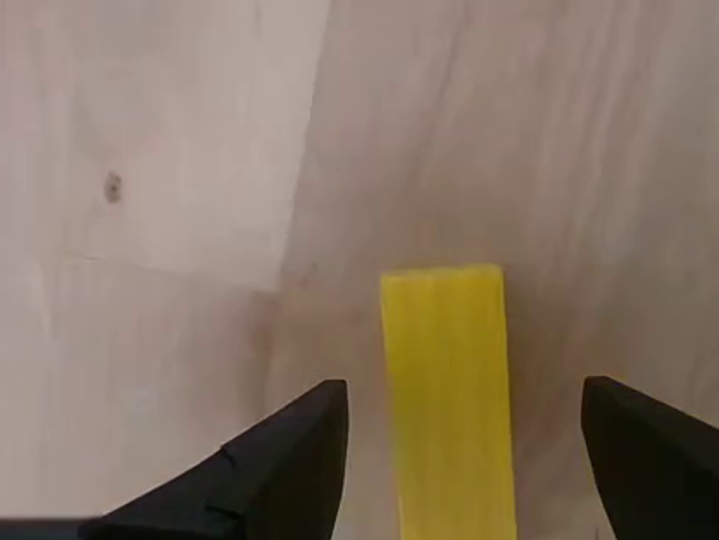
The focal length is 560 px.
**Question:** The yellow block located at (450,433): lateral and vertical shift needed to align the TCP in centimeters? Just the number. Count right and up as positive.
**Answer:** (-0.3, -0.3)

